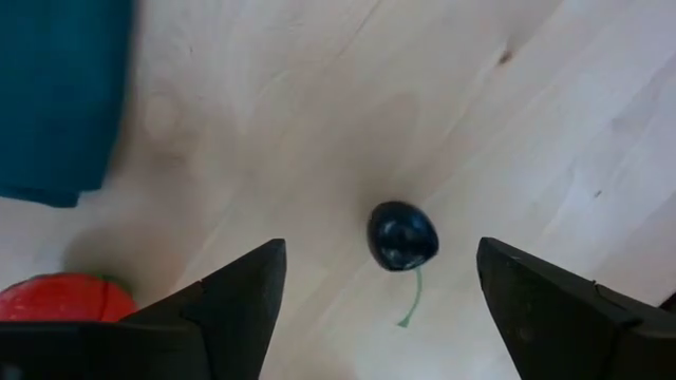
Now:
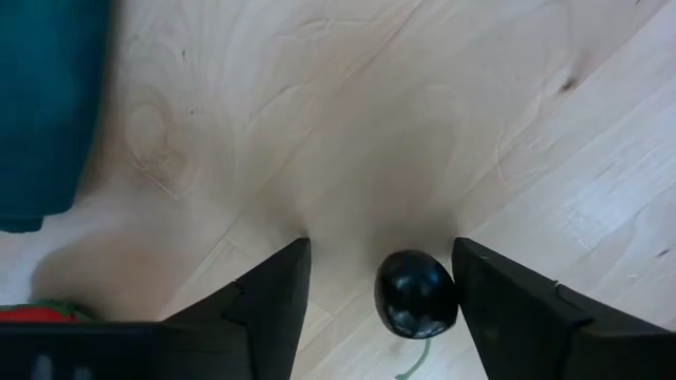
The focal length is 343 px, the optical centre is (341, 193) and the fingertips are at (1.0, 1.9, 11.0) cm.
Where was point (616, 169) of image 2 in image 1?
[551, 126]
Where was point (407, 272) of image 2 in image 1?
[392, 218]
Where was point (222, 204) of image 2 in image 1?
[227, 178]
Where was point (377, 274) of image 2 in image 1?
[367, 223]
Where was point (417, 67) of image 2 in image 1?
[381, 53]
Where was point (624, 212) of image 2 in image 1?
[563, 161]
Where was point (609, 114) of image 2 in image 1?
[540, 80]
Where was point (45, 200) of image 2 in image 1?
[79, 178]
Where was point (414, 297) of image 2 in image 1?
[397, 235]
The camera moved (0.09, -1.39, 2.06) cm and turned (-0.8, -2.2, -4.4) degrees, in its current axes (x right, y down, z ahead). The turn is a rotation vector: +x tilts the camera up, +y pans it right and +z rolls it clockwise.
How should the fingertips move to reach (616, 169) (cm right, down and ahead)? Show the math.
In image 1: (551, 126)
Lens distortion: small
With the camera's turn undone = (551, 126) rotated by (0.8, 2.2, 4.4) degrees = (575, 137)
Parallax in x = 575 − 616 = -41 px
Pixels from centre = 575 − 341 = 234 px
Depth = (focal length × move right − pixels from centre × move ahead) / parallax = (343 × 0.09 − 234 × 2.06) / (-41) = (30.87 − 482.04) / (-41) = -451.17 / (-41) = 11.0 cm
Right of the camera ≈ 9.0 cm
Down from the camera ≈ -0.8 cm
From the fingertips = (right, down, depth) − fingertips = (9.0, -0.8, 11.0) − (1.0, 1.9, 11.0) = (8.0, -2.7, 0.0) cm
Between the fingers? no
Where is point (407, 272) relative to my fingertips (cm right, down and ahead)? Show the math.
In image 1: (392, 218)
Lens distortion: small
With the camera's turn undone = (392, 218) rotated by (0.8, 2.2, 4.4) degrees = (404, 218)
Parallax in y = 218 − 272 = -54 px
Pixels from centre = 218 − 193 = 25 px
Depth = (focal length × move down − pixels from centre × move ahead) / parallax = (343 × (-1.39) − 25 × 2.06) / (-54) = (-476.77 − 51.5) / (-54) = -528.27 / (-54) = 9.8 cm
Right of the camera = (x − centre x) × depth / focal length = (407 − 341) × 9.8 / 343 = 1.9 cm
Down from the camera = (y − centre y) × depth / focal length = (272 − 193) × 9.8 / 343 = 2.3 cm
From the fingertips = (right, down, depth) − fingertips = (1.9, 2.3, 9.8) − (1.0, 1.9, 11.0) = (0.9, 0.4, -1.2) cm
Between the fingers? yes
